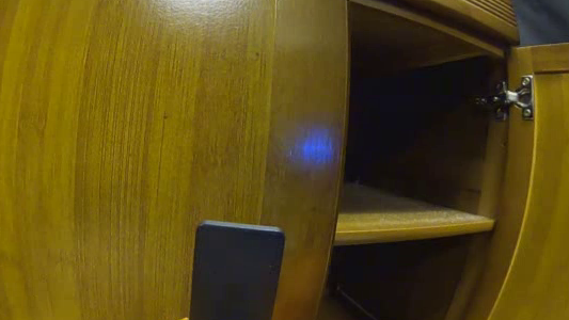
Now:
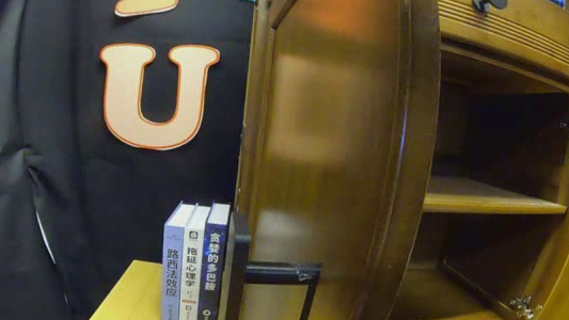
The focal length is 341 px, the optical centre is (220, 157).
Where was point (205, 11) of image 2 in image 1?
hidden
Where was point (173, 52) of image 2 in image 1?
hidden
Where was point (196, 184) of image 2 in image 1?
hidden
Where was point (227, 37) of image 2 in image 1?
hidden
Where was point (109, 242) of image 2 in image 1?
out of view
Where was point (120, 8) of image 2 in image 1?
out of view
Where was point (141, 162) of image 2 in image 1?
out of view
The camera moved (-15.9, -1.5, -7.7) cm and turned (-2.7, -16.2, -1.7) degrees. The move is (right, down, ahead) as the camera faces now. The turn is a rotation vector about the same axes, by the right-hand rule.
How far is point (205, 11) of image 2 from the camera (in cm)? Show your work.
Match in image 1: hidden, so can't triangulate
Depth ≈ 76.6 cm
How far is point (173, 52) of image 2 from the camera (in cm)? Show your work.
Match in image 1: hidden, so can't triangulate
Depth ≈ 78.0 cm
